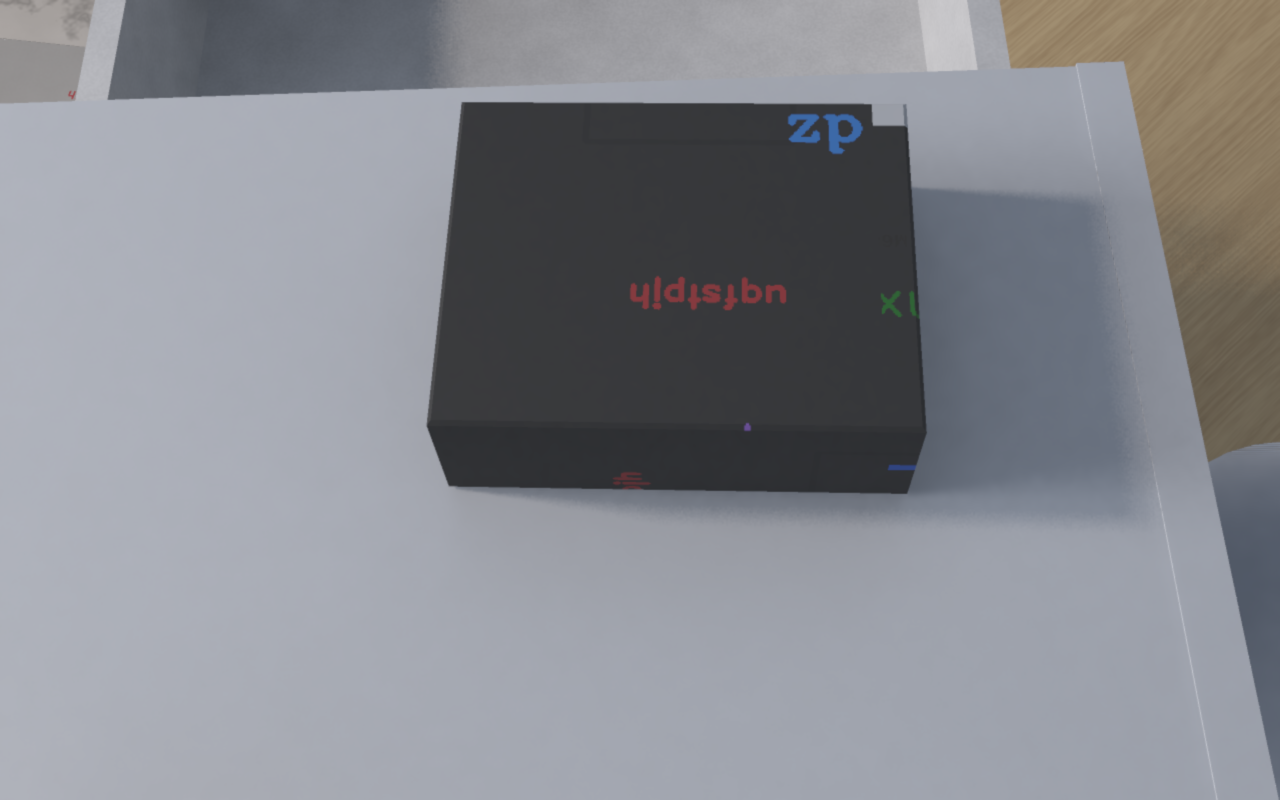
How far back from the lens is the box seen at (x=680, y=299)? Maybe 0.271 meters.
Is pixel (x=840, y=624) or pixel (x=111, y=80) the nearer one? That's pixel (x=840, y=624).
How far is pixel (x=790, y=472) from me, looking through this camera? About 0.275 meters.
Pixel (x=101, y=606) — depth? It's about 0.278 meters away.
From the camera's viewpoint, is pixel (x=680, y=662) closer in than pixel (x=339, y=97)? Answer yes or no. yes
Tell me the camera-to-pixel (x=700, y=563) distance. Pixel (x=700, y=563) sits about 0.278 meters away.
